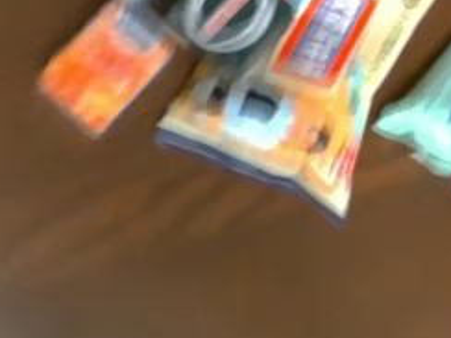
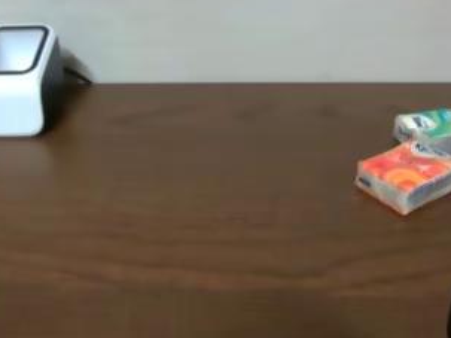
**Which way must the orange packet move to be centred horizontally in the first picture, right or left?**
right

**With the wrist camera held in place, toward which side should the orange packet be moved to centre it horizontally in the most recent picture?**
left

